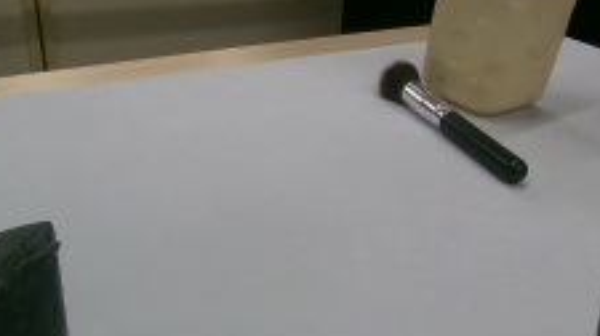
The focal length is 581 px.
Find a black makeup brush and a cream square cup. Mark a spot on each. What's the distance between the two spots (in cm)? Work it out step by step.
Black makeup brush: at (454, 124), depth ≈ 40.5 cm
Cream square cup: at (502, 31), depth ≈ 41.4 cm
Gap in the image plane ≈ 7.8 cm
Depth gap = 41.4 − 40.5 = 0.9 cm
Total distance = √(gap in the image plane² + depth gap²) = √(7.8² + 0.9²) = 7.9 cm
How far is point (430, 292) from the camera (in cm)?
26.9
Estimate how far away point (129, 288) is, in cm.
25.3
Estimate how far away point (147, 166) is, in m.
0.35
